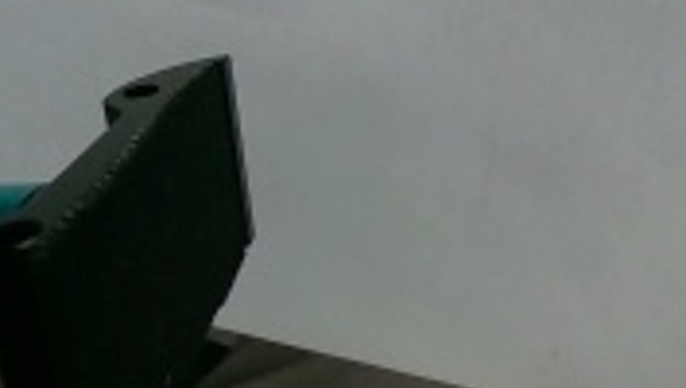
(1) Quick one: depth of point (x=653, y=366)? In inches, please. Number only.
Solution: 10.9
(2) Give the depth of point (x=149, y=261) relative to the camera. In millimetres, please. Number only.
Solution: 87
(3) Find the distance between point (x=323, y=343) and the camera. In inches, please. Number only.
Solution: 11.9
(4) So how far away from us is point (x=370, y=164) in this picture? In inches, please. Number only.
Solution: 11.2
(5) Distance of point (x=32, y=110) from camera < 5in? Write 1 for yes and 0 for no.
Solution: 0
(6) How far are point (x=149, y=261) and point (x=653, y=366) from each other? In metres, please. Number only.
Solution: 0.233
